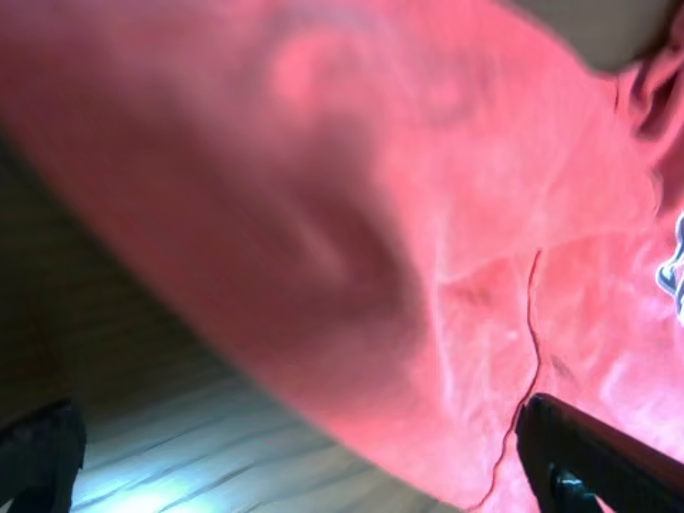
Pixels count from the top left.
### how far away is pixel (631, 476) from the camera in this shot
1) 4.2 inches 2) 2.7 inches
2

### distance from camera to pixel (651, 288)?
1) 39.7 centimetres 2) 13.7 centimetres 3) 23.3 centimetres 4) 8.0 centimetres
3

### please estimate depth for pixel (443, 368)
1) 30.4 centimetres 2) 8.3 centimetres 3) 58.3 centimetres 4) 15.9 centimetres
4

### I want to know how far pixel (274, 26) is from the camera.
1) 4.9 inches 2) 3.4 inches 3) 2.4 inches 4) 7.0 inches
1

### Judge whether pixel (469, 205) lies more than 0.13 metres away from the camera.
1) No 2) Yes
2

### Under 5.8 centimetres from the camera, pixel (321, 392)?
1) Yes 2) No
2

